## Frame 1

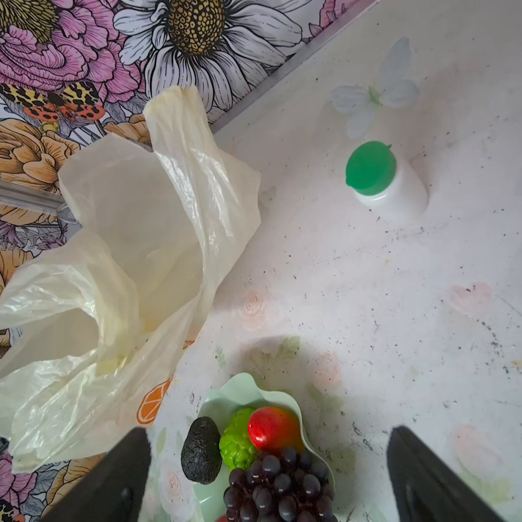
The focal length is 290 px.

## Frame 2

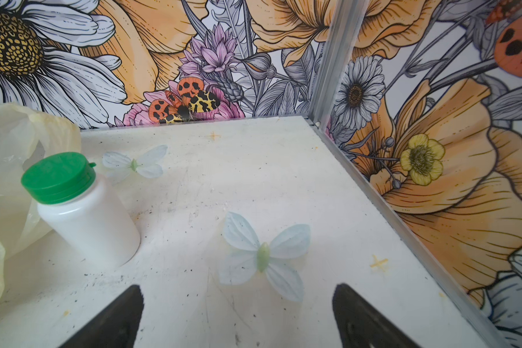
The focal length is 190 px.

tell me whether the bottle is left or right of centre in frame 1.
Right.
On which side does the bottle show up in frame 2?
Left.
